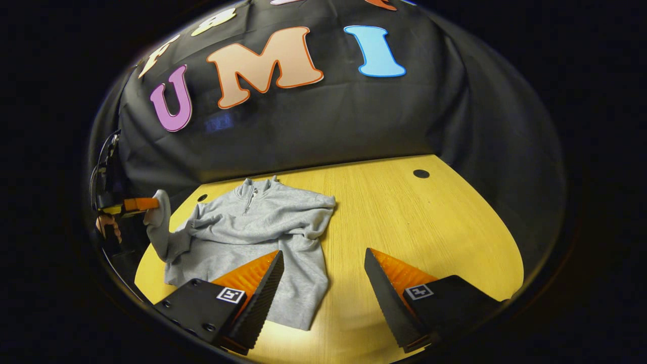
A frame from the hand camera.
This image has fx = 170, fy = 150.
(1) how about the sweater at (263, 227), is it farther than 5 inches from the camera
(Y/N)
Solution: Y
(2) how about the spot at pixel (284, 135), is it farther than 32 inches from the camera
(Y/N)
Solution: N
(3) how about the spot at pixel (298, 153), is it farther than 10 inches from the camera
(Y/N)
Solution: Y
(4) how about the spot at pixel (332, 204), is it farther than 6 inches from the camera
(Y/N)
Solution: Y
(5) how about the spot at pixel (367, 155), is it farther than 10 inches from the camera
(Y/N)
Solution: Y
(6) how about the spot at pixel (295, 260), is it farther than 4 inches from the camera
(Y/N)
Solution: Y
